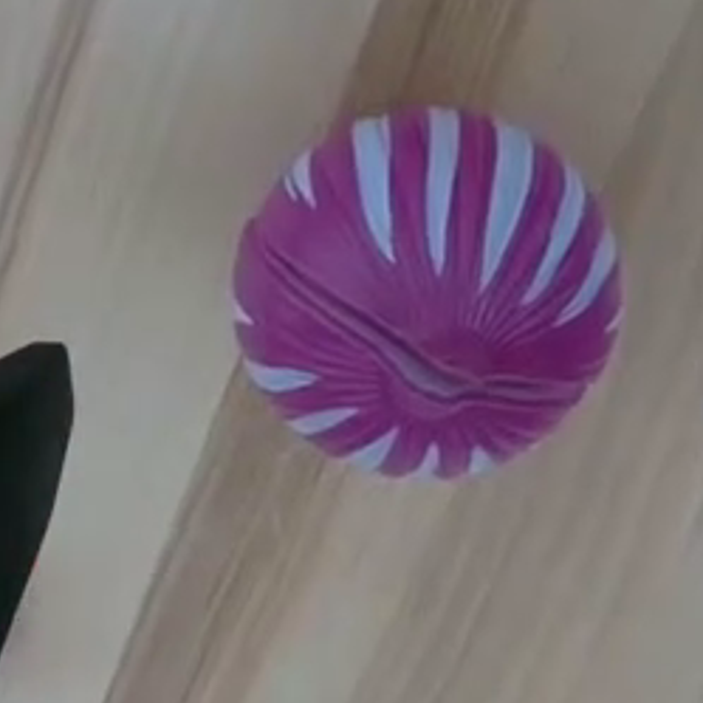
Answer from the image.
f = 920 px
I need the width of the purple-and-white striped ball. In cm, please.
5.4 cm
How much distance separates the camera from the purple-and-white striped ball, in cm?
12.3 cm
